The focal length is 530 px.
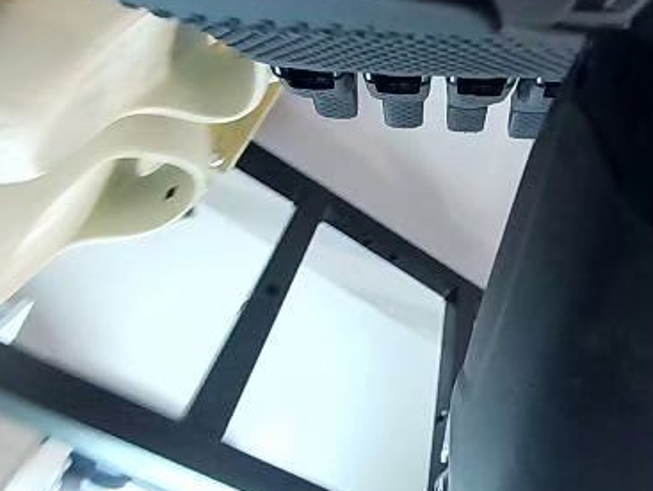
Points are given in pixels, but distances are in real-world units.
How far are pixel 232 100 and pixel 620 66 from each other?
10.34 inches

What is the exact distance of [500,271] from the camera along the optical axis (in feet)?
0.201

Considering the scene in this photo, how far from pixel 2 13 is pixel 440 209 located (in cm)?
35.8

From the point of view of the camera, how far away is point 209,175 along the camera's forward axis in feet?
1.147

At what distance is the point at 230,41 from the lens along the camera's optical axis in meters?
0.079

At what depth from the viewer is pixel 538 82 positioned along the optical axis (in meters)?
0.081

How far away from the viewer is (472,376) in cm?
6.3

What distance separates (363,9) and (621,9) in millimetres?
27

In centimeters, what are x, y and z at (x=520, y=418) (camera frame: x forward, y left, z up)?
(5.1, -1.9, -1.7)

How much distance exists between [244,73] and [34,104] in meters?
0.104

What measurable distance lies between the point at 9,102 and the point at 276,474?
0.748 ft

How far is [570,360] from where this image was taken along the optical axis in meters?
0.046

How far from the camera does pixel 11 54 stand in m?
0.190

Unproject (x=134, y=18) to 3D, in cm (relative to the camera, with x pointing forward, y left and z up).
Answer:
(21.5, 7.2, 8.7)

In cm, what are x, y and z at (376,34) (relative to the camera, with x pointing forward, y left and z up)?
(6.4, -0.6, 2.6)

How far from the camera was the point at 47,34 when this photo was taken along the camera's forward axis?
0.635ft

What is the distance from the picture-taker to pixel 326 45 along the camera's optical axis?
0.241 feet

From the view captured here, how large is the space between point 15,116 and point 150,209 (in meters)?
0.161
